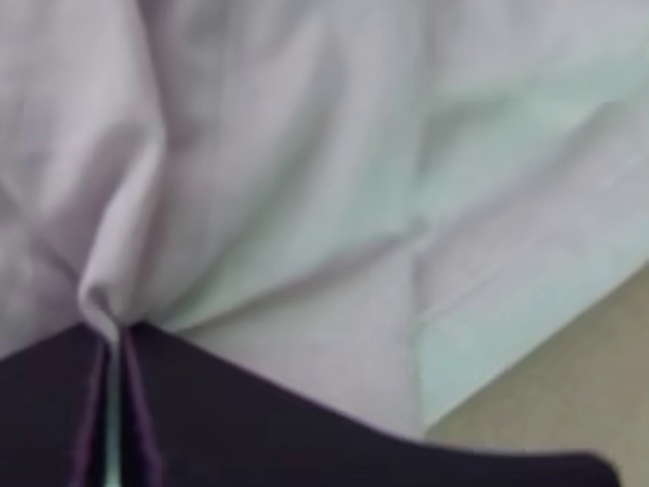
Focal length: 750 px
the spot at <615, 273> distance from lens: 155 mm
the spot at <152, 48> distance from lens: 117 mm
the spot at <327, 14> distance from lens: 126 mm
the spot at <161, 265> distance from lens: 120 mm
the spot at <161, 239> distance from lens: 119 mm
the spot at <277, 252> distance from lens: 129 mm
